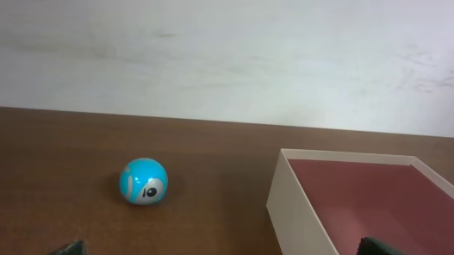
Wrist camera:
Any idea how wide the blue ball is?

From the image, the width of the blue ball is estimated at 5.6 centimeters.

